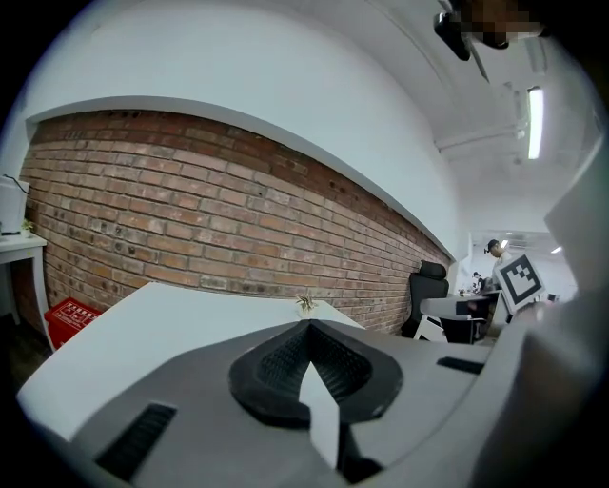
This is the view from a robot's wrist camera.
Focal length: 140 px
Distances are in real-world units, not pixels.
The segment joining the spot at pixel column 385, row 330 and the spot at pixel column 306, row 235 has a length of 117 cm.
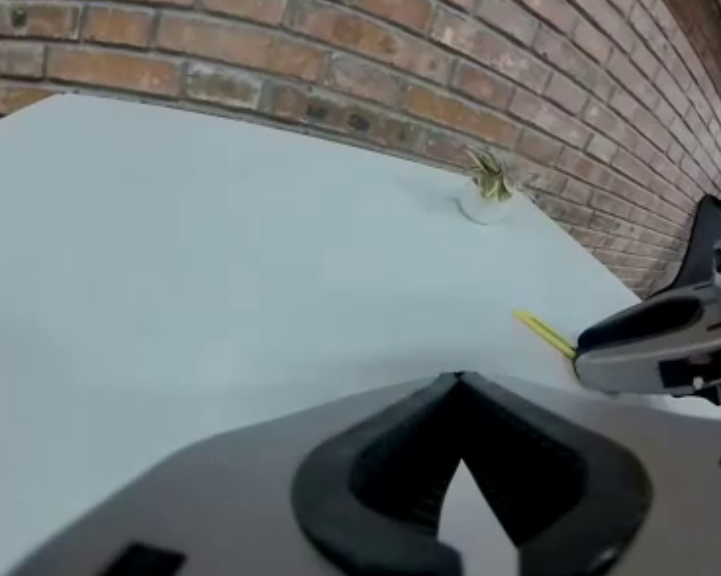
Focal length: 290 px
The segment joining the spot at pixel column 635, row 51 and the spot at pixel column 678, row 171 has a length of 53 cm.
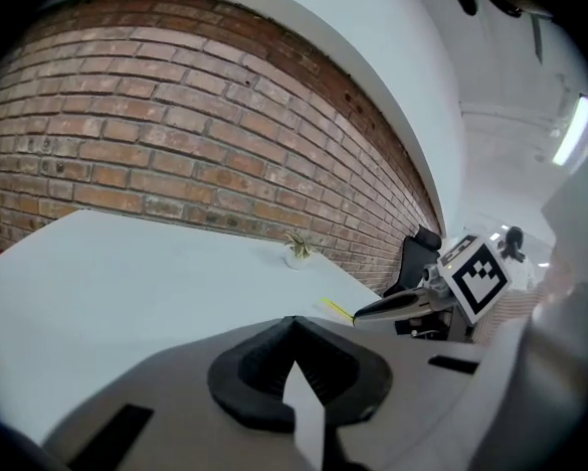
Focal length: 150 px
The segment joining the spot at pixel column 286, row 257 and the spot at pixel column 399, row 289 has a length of 126 cm.
